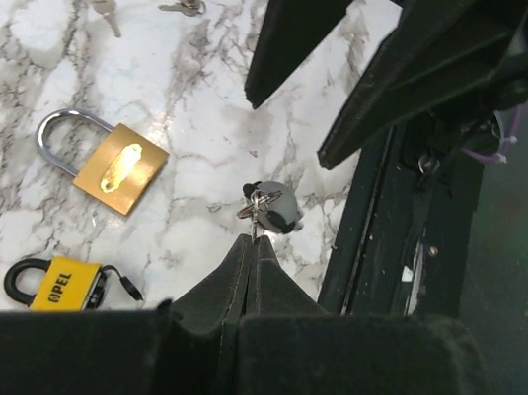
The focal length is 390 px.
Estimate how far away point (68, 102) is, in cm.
33.7
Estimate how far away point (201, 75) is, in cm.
38.6
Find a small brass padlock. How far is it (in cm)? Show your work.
Position in the image: (119, 170)
Endpoints: (43, 120), (147, 185)
Apparent span = √((147 - 43)² + (185 - 120)²) = 123 px
Physical span ≈ 10.0 cm
Distance from the camera = focal length · physical span / apparent span = 390 · 10.0 / 123 = 31.7 cm
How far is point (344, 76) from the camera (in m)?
0.445
